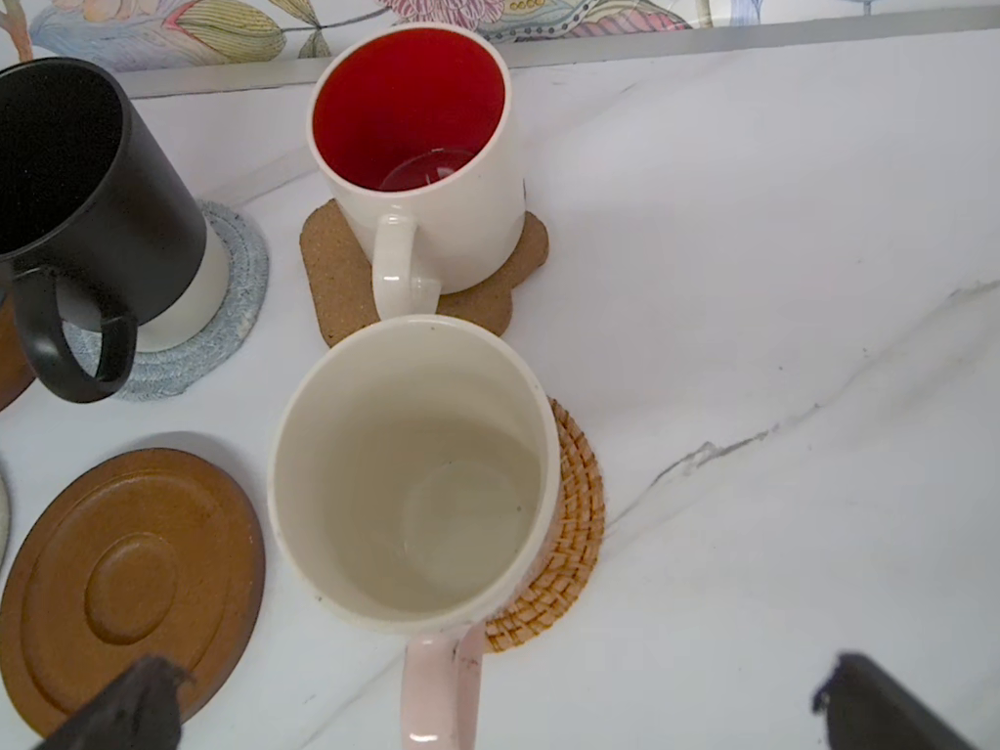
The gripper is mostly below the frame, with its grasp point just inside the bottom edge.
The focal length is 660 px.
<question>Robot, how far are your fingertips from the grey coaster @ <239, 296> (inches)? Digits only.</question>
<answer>11</answer>
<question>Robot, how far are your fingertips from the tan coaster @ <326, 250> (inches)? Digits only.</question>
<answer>11</answer>
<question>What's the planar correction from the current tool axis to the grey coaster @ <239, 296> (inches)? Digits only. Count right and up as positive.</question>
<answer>(-5, -2)</answer>
